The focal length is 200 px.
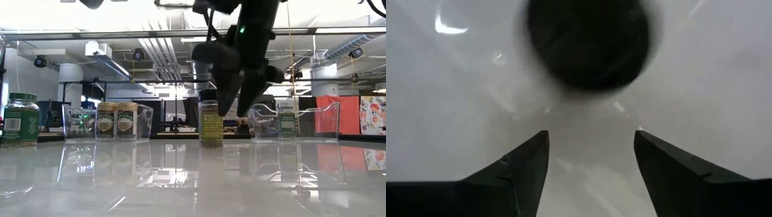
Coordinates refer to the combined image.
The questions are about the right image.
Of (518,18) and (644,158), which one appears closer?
(644,158)

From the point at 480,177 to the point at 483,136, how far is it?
0.119 meters

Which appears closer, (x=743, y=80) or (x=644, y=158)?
(x=644, y=158)

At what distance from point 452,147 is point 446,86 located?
5.2 cm

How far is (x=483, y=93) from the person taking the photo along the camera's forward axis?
0.166 meters

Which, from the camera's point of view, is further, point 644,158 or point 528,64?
point 528,64

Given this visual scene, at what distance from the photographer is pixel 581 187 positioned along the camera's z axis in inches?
6.68

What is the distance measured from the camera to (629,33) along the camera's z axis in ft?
0.543

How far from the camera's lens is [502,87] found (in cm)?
16.7

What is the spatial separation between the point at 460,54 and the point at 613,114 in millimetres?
141

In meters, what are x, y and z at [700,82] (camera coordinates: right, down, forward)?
(0.109, -0.023, 0.172)

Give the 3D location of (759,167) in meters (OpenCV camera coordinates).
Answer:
(0.163, 0.053, 0.174)

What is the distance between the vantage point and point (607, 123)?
170 mm

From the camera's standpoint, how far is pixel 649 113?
0.171m

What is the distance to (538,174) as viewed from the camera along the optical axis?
0.084 metres

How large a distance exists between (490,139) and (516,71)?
0.062 meters

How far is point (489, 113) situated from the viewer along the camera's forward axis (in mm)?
167
